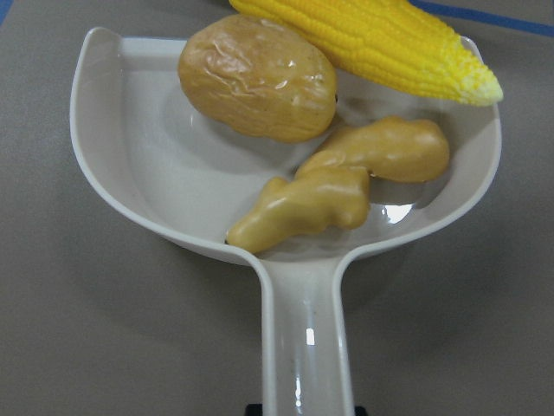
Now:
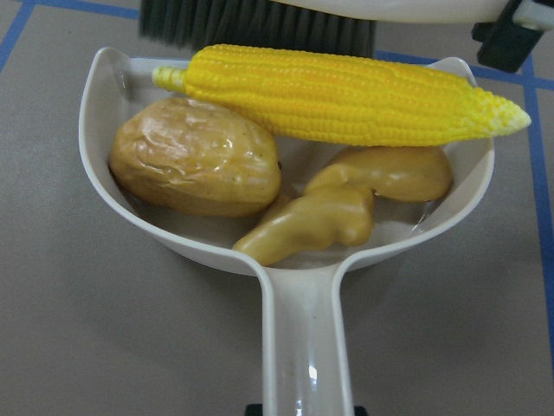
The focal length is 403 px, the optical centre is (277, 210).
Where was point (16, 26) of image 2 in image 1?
out of view
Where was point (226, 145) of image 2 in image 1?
moved
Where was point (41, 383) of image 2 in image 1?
[53, 328]
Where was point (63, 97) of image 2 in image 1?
[74, 41]
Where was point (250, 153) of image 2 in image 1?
moved
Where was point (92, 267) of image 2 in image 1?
[104, 214]
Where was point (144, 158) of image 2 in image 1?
moved
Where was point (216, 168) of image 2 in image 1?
moved
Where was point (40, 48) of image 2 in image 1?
out of view
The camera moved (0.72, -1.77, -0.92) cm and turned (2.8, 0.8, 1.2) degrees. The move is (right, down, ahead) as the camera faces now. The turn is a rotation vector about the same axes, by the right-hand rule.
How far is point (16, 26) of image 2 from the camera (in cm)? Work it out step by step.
Match in image 1: out of view, so can't triangulate
Depth by eye ≈ 30.1 cm
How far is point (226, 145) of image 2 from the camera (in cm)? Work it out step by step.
Match in image 1: it moved, so can't triangulate
Depth by eye ≈ 20.4 cm
